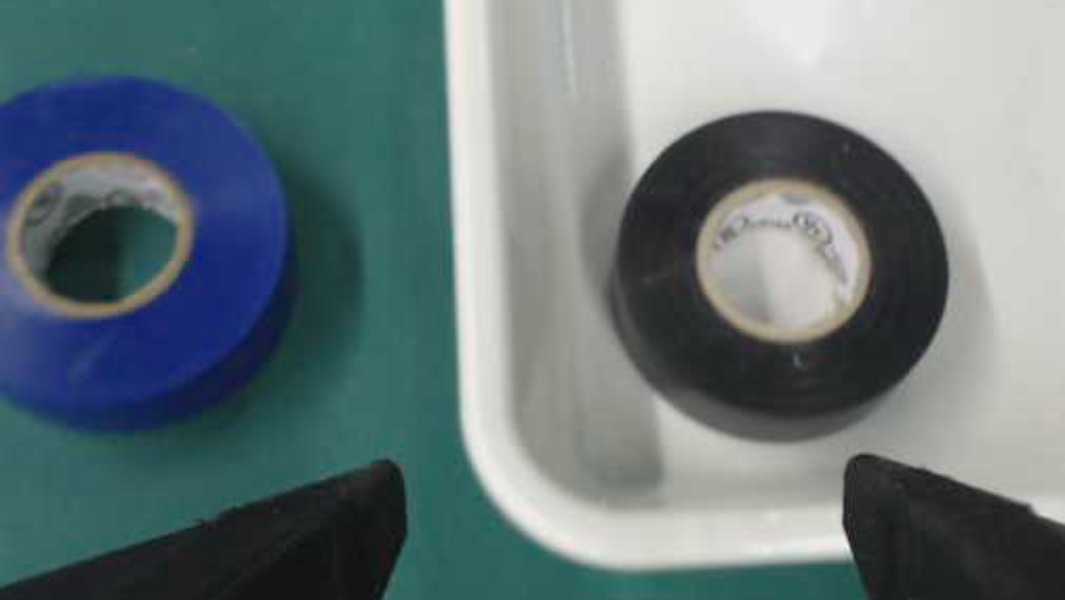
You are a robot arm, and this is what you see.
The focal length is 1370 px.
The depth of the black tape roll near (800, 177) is 29.3 centimetres.
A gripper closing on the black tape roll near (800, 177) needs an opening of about 6.8 centimetres.
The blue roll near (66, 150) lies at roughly 28.4 centimetres from the camera.
